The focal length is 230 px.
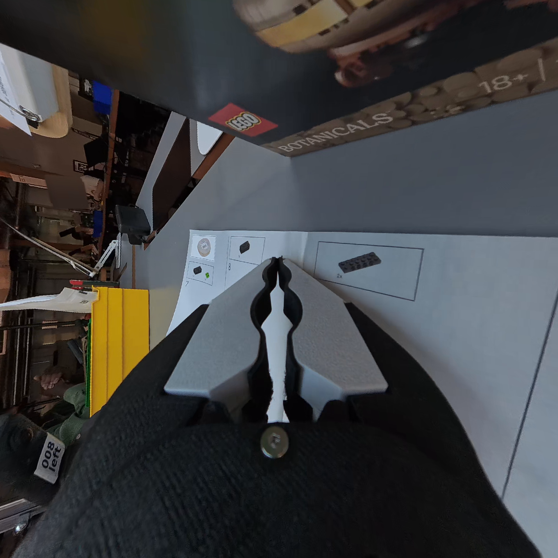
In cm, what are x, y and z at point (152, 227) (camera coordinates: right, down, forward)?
(-28.2, -11.5, 52.1)

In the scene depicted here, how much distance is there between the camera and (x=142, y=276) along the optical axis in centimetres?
61.5

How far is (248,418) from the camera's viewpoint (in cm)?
16.2

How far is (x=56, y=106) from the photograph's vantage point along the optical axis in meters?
0.186

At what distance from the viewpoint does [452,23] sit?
4.9 cm

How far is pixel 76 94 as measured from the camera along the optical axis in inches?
180.56

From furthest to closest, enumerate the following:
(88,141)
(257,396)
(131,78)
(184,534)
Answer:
(88,141)
(257,396)
(131,78)
(184,534)

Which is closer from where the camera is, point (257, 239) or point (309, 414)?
point (309, 414)

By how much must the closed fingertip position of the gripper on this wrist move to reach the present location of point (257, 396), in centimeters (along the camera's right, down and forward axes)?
(-1.3, 9.4, 0.9)

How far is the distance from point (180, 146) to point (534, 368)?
42.9 cm

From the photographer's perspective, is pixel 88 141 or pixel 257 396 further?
pixel 88 141

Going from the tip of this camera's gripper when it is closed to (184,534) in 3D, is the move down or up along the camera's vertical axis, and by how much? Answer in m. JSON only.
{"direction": "down", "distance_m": 0.055}

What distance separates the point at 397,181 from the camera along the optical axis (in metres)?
0.100

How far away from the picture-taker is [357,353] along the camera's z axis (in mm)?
74

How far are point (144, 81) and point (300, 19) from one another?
6.4cm

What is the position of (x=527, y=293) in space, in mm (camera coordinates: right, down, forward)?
(74, 4, 69)

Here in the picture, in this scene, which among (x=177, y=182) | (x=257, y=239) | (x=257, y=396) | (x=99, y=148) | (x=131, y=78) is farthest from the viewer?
(x=99, y=148)

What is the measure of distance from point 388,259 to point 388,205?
0.080 feet

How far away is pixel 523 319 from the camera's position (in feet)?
0.230

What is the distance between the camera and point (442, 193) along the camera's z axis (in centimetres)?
8.7

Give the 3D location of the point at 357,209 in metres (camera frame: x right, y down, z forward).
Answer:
(0.038, -0.034, 0.115)

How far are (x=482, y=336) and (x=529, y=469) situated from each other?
0.038 meters

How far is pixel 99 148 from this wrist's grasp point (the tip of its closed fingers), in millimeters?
2631

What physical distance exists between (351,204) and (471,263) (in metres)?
0.058

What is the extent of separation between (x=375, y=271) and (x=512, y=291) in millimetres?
45

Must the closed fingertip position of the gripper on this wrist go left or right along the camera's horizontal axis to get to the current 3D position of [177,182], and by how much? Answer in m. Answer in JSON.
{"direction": "left", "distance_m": 0.155}

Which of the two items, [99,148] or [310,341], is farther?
[99,148]
